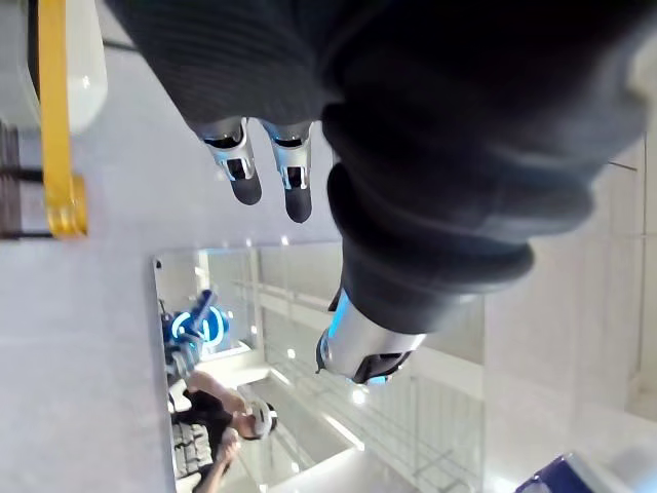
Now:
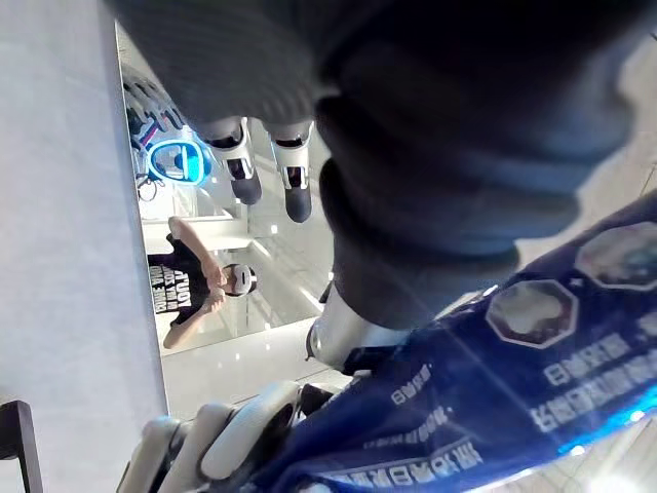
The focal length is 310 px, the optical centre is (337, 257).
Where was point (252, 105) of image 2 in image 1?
on the gripper
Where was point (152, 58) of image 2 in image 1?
on the gripper
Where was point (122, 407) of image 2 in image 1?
out of view
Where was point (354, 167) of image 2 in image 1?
on the gripper
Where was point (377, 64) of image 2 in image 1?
on the gripper
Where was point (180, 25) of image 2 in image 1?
on the gripper
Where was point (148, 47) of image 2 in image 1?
on the gripper
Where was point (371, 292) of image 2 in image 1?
on the gripper
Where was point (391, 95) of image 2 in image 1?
on the gripper
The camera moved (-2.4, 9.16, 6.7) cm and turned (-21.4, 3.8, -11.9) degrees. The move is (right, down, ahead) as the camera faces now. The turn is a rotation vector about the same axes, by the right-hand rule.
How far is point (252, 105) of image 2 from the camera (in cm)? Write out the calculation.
Match in image 1: it moves with the camera, so can't triangulate
Depth by eye ≈ 9.1 cm
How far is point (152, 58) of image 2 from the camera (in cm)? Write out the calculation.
Match in image 1: it moves with the camera, so can't triangulate
Depth by eye ≈ 7.3 cm
